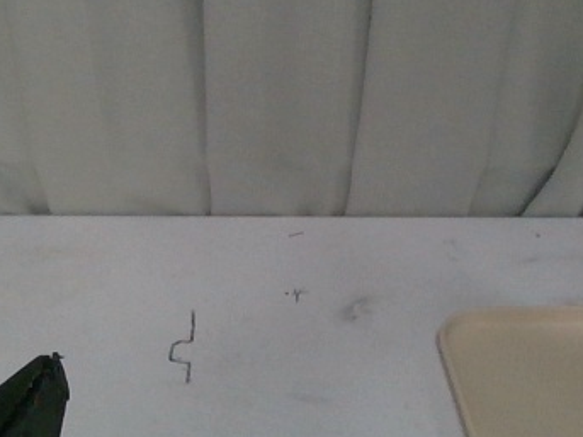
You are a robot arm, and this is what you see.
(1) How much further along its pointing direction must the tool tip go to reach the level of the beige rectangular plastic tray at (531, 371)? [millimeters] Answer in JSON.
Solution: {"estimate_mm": 255}
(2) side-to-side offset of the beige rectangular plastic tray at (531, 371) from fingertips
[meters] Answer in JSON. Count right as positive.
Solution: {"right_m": 0.168}
